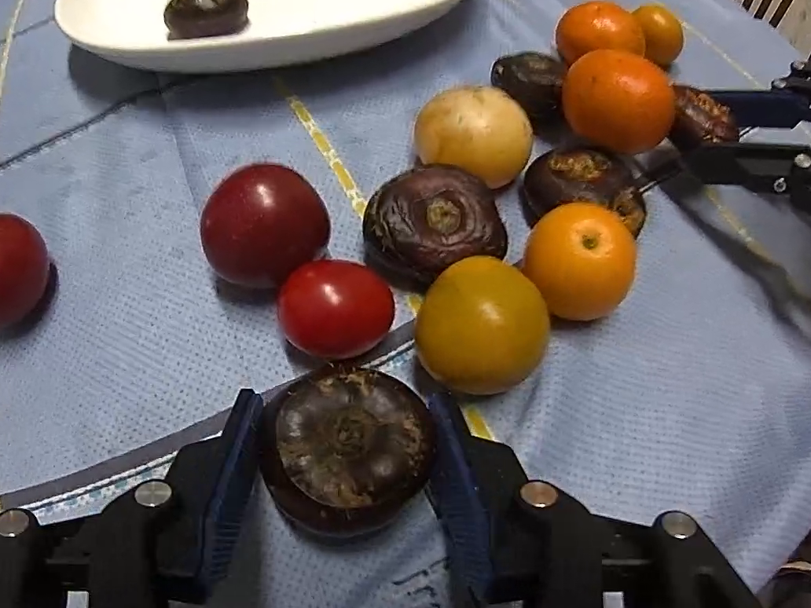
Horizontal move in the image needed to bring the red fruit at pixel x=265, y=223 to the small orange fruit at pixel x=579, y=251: right.
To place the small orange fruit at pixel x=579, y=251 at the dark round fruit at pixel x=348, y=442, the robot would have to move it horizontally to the left in the image.
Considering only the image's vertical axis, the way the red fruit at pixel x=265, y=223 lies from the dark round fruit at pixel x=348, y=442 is up.
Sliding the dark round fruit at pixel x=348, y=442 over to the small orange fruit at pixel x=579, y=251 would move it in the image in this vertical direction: up.
